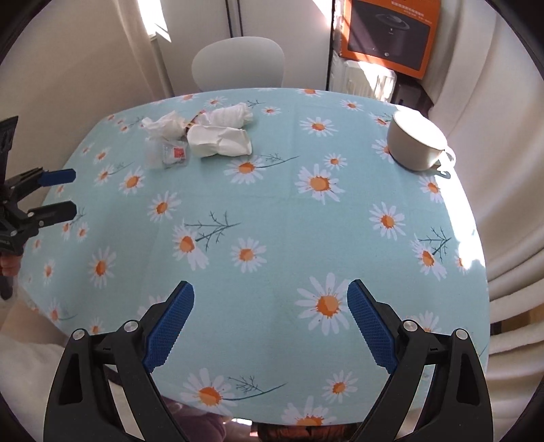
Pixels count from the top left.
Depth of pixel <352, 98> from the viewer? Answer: approx. 391 mm
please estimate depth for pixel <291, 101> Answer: approx. 384 mm
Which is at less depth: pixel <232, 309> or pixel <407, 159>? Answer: pixel <232, 309>
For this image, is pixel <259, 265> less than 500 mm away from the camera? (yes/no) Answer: yes
